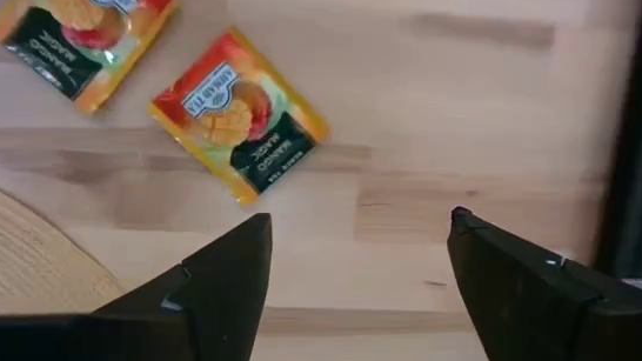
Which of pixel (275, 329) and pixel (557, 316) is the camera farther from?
pixel (275, 329)
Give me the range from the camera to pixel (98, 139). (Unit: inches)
8.2 inches
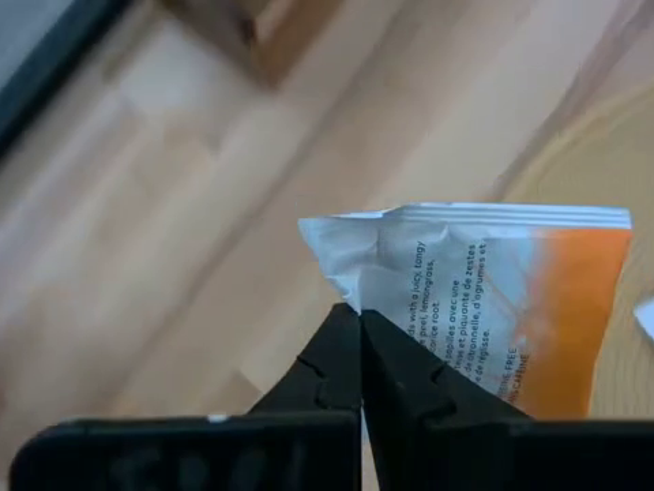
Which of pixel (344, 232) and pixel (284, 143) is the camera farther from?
pixel (284, 143)
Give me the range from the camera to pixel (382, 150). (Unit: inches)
9.5 inches
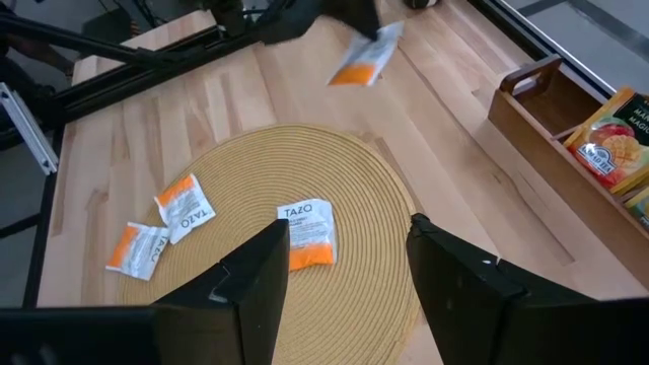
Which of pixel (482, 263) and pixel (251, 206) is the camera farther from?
pixel (251, 206)
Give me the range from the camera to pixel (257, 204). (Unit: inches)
16.4 inches
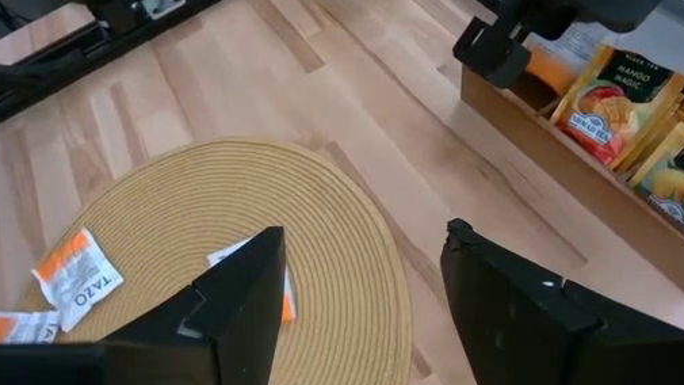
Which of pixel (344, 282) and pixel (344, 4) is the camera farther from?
pixel (344, 4)
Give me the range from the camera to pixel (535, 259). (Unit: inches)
13.7 inches
